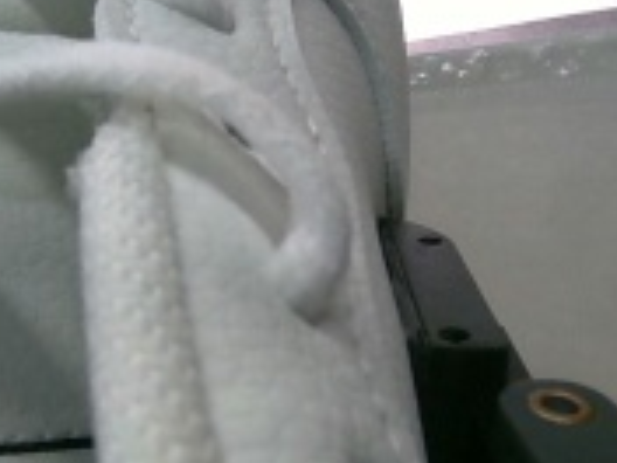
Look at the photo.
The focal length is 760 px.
[request] What is the distance between the camera and pixel (x=443, y=373)?
Options: 3.2 inches | 1.7 inches
[reply] 3.2 inches
[request] I want to know how far pixel (x=152, y=233) is from the camera.
Options: 0.6 inches | 5.5 inches | 2.6 inches | 1.2 inches
[reply] 2.6 inches
[request] What distance is pixel (x=320, y=377) from the camera at?
Options: 2.5 inches | 0.5 inches | 0.2 inches | 1.1 inches
[reply] 2.5 inches
[request] Estimate the distance from the camera to pixel (x=555, y=359).
Options: 17.8 inches | 4.2 inches | 8.6 inches
[reply] 8.6 inches
[request] Camera distance of pixel (x=1, y=282)?
Options: 2.2 inches | 3.6 inches | 5.8 inches
[reply] 3.6 inches
